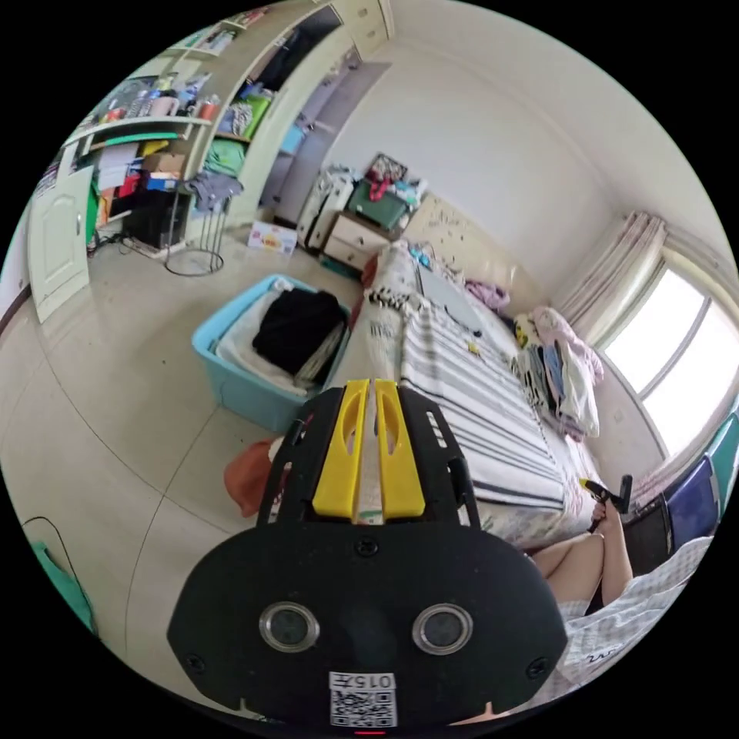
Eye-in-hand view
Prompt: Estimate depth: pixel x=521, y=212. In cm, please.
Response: Looks like 173.0 centimetres.

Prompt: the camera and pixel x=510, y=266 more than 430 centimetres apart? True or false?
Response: false

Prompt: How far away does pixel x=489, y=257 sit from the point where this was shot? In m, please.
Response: Roughly 2.105 metres.

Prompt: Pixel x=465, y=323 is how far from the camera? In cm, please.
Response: It's about 98.2 centimetres away.

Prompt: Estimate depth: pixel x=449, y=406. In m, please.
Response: Depth: 0.395 metres.

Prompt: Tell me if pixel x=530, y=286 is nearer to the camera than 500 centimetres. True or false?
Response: true

